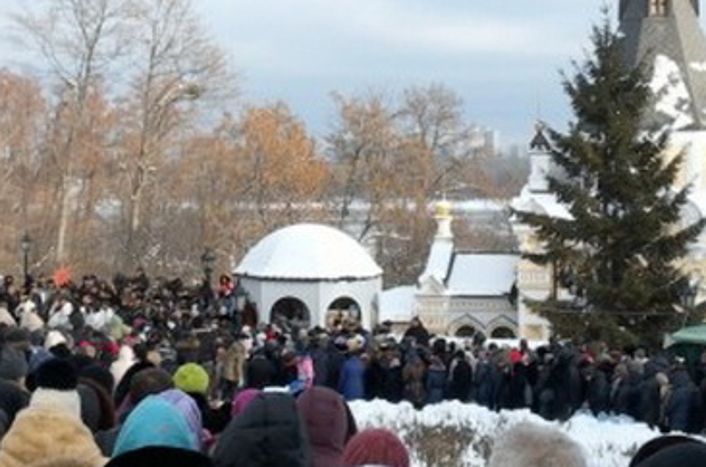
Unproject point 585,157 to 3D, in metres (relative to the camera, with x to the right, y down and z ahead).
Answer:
(5.45, -1.79, 30.74)

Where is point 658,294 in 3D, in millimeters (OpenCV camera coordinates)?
(6831, 1353, 29404)

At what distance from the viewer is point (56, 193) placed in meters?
47.1

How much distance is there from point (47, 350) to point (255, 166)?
152ft

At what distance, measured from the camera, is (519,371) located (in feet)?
60.9

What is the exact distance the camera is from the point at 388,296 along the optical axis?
160ft

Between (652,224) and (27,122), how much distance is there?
28.1 m

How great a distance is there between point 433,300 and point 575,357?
93.8 ft

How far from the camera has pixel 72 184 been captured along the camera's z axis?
153ft

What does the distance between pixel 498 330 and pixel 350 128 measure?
1804cm

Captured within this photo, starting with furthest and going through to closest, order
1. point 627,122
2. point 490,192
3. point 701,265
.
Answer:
point 490,192
point 701,265
point 627,122

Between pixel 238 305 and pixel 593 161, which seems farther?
pixel 593 161

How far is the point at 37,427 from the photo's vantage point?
507cm

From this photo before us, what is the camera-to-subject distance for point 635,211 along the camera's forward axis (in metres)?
30.4

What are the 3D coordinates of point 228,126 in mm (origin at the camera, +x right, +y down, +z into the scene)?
(-5679, -4887, 59402)

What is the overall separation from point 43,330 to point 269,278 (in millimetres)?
14028

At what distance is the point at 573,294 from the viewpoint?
31.4m

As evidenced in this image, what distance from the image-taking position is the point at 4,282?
2198 cm

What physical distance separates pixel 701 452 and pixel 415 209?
56911mm

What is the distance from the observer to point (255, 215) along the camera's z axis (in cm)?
5549

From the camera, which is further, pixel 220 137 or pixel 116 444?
pixel 220 137

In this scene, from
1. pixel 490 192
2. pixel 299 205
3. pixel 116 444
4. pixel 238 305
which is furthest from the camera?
pixel 490 192
